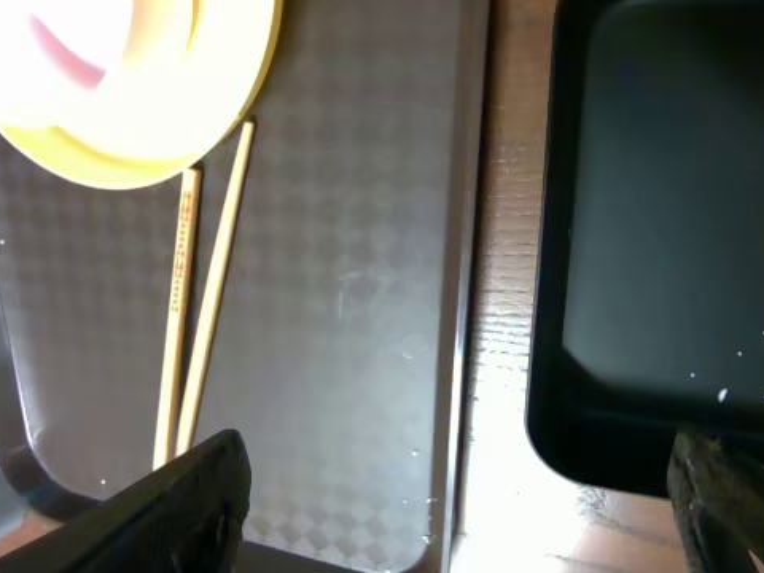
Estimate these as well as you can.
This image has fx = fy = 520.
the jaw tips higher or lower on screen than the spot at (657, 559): higher
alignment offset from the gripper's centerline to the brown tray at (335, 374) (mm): left 58 and down 77
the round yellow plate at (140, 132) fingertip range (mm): 236
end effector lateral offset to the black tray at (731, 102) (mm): right 102
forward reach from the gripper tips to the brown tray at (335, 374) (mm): 144
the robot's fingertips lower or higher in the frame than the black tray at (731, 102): lower
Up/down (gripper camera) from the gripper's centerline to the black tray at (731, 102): up
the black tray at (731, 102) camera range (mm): 186
